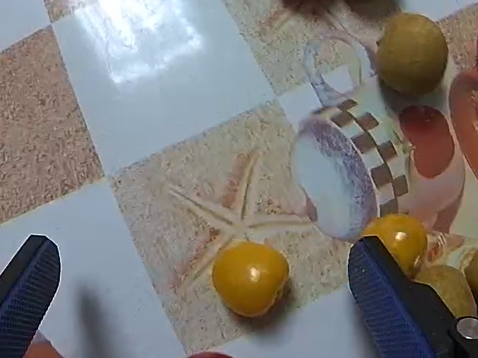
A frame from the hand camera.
Edge to edge, how wide is the yellow tomato? Answer in a sentence.
Answer:
From the image, the width of the yellow tomato is estimated at 2.2cm.
How far is the checkered table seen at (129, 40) from me, looking through this camera? Answer in a sentence.
Answer:
The checkered table appears at a camera distance of 15.4cm.
Kindly provide the distance between the yellow tomato seen at (249, 278) and the checkered table. Answer in a sentence.
Answer:
As the crow flies, the yellow tomato to the checkered table is 9.4cm.
